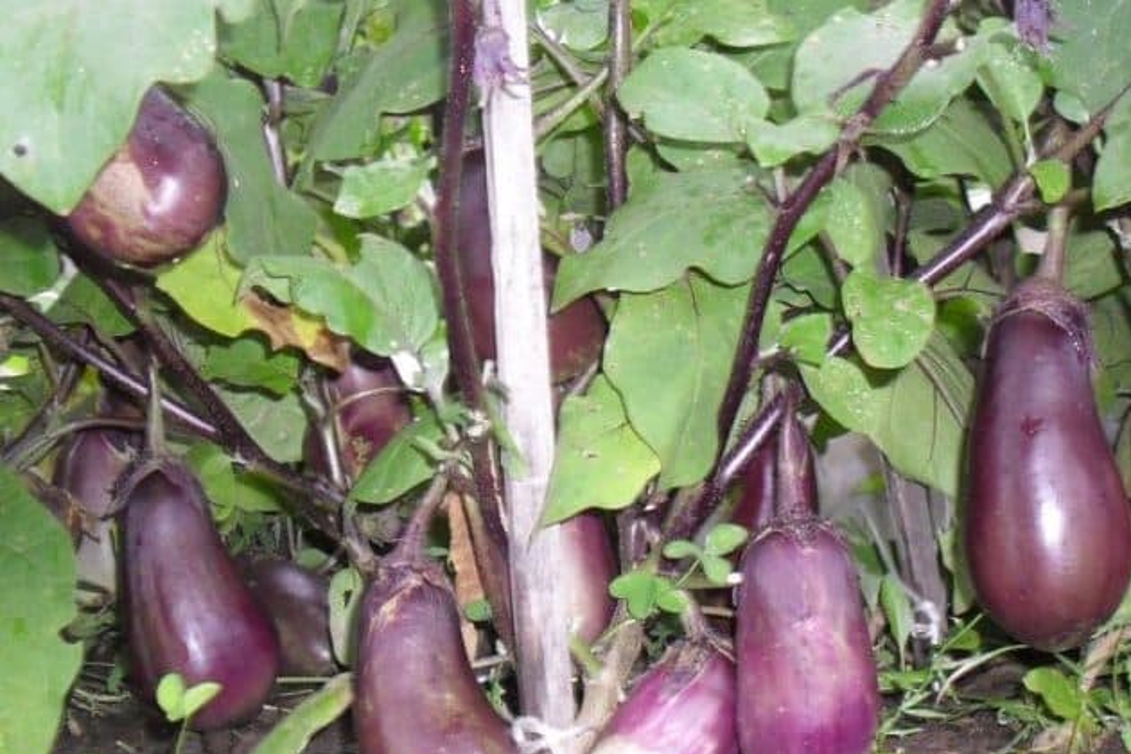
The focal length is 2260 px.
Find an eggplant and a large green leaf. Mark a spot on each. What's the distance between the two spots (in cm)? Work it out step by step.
Eggplant: at (1043, 480), depth ~ 104.2 cm
Large green leaf: at (674, 236), depth ~ 102.4 cm
Difference across the image ~ 20.4 cm
Depth difference = 104.2 - 102.4 = 1.8 cm
Total distance = sqrt(difference across the image**2 + depth difference**2) = sqrt(20.4**2 + 1.8**2) = 20.5 cm
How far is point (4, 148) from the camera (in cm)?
89.3
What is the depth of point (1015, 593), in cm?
105.4
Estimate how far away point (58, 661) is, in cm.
110.6
